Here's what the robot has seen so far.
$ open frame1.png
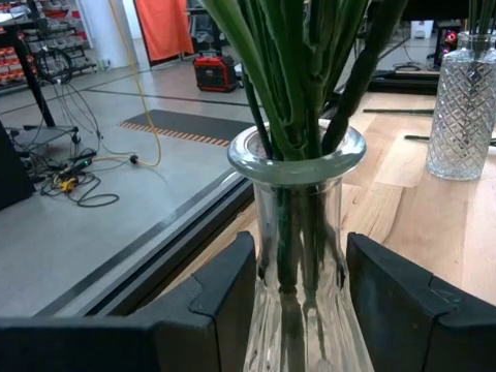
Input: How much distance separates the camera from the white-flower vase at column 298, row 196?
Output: Somewhere near 8.2 centimeters.
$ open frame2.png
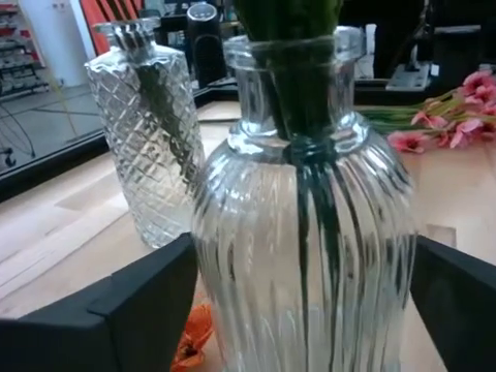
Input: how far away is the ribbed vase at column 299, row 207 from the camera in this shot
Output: It's roughly 7.3 centimeters from the lens.
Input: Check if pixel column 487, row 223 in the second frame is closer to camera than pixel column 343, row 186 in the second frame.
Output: No
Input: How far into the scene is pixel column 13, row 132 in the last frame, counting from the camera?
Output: 354.5 centimeters.
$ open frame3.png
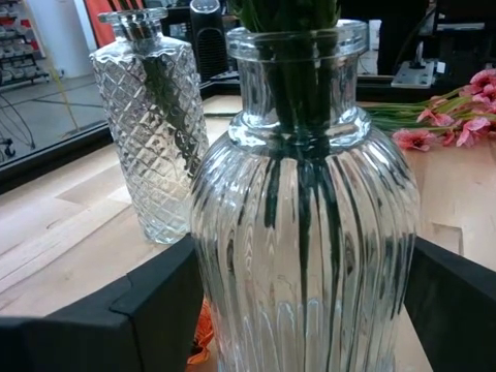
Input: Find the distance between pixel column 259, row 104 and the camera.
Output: About 7.4 centimeters from the camera.
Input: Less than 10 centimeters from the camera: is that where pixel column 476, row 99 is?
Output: No
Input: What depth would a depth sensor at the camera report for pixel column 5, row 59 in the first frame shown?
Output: Around 437.1 centimeters.
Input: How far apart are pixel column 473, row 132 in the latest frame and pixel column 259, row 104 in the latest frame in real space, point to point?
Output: About 30.7 centimeters, straight-line.
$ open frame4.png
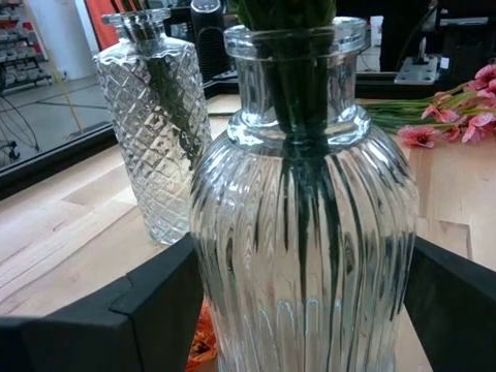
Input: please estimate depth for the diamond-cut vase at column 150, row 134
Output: Estimated at 18.8 centimeters.
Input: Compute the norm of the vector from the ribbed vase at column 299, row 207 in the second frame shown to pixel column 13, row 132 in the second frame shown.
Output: It comes to 425.0 centimeters.
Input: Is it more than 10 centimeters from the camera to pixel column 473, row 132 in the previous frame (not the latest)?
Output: Yes
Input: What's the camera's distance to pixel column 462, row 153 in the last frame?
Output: About 27.9 centimeters from the camera.
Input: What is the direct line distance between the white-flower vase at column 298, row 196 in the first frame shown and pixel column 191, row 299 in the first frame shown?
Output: Straight line: 3.5 centimeters.
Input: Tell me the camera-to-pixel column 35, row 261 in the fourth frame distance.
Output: I'd say 22.0 centimeters.
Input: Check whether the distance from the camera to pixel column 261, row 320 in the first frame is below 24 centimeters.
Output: Yes
